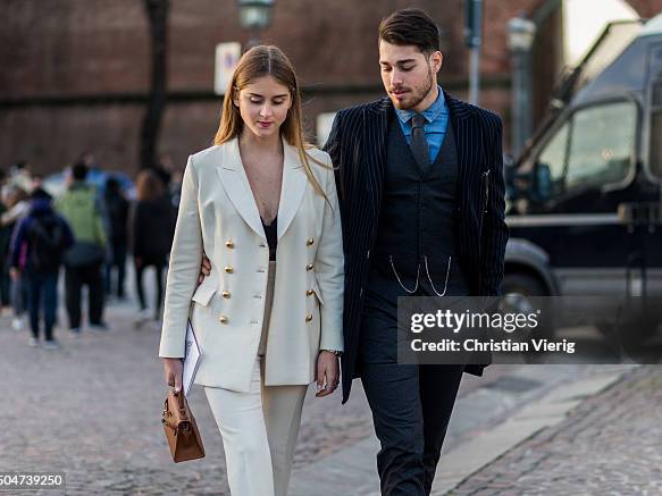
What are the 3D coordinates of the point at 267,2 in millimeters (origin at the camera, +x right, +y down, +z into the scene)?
(-713, -2750, 17064)

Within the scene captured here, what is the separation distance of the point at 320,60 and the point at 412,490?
1263 inches

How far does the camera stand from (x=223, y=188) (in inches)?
180

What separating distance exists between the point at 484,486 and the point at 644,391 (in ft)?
11.8

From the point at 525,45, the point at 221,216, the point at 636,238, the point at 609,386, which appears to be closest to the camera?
the point at 221,216

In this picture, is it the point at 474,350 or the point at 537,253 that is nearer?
the point at 474,350

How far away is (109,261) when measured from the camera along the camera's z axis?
19.2 m

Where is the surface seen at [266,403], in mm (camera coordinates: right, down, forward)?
(-199, 477, 4669)

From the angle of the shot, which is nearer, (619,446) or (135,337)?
(619,446)

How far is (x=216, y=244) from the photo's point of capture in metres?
4.58

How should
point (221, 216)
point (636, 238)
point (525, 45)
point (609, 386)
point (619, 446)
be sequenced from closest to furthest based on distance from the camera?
1. point (221, 216)
2. point (619, 446)
3. point (609, 386)
4. point (636, 238)
5. point (525, 45)

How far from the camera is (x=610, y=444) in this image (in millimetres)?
7953

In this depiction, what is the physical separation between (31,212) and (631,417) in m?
6.66

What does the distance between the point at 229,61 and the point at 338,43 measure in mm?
20007

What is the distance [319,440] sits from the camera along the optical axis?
8360mm

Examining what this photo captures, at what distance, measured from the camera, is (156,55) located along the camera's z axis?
24.9 meters

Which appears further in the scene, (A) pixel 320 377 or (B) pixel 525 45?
(B) pixel 525 45

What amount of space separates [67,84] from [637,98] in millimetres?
27235

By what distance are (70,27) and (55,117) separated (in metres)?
2.38

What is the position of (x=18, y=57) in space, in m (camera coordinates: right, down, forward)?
(-8.10, -4.95, 39.49)

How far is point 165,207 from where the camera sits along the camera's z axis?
52.4 ft

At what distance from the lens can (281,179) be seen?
466cm

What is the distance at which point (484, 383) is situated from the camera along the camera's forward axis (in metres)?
11.2
